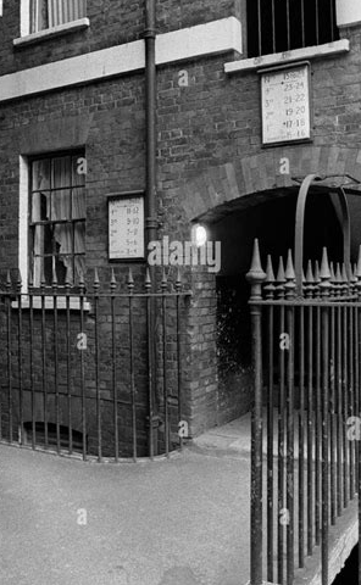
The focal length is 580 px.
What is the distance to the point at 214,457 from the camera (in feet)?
17.7

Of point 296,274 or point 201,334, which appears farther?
point 201,334

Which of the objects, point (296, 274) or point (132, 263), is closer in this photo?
point (296, 274)

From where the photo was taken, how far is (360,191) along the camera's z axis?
5245 millimetres

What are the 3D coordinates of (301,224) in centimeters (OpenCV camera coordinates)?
(65, -36, 313)

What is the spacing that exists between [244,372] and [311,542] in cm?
413

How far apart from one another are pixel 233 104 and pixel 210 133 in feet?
1.20

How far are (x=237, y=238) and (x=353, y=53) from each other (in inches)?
95.2

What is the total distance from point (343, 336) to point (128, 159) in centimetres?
377

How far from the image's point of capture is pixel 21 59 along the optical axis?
736cm

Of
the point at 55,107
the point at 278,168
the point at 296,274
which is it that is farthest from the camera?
the point at 55,107

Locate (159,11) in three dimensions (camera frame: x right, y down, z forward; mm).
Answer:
(-228, -3018, 6232)

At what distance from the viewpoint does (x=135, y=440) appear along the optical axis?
5802 mm

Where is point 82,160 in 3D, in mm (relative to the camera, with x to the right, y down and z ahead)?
(-1170, -1580, 6954)

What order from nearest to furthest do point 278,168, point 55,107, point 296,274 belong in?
point 296,274 < point 278,168 < point 55,107

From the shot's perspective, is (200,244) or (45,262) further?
(45,262)

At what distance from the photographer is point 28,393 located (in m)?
7.30

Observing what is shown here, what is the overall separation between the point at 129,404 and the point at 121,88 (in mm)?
3498

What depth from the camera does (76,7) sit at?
23.4 ft

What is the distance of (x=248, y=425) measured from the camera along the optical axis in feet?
21.3

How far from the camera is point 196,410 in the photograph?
6033 mm

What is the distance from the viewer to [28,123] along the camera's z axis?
7.27 metres

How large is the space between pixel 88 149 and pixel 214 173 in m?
1.72
